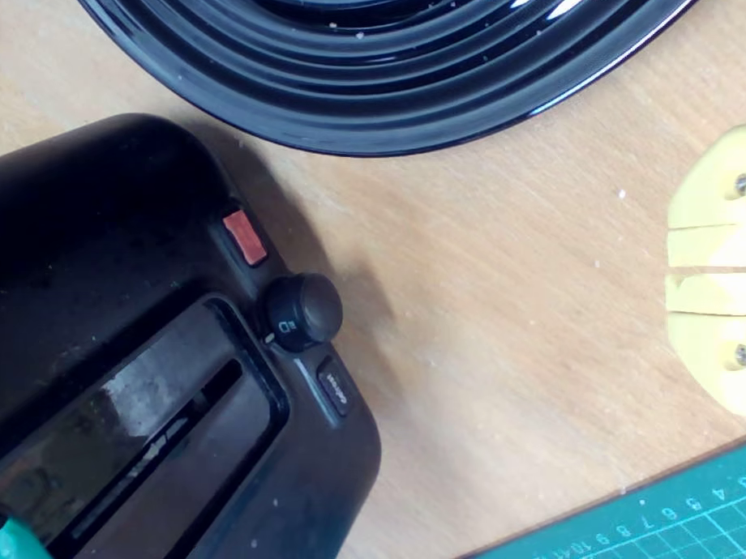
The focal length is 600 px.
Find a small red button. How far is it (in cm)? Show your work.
Position in the image: (237, 221)
Edges: (231, 213), (260, 261)
Apparent size = √((260 − 231)² + (261 − 213)²) = 56 px
Real size ≈ 2.7 cm
Depth = focal length × real size / apparent size = 600 × 2.7 / 56 = 28.9 cm
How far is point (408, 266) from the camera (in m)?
0.319
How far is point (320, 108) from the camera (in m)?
0.279
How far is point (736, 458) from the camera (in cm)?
28.4
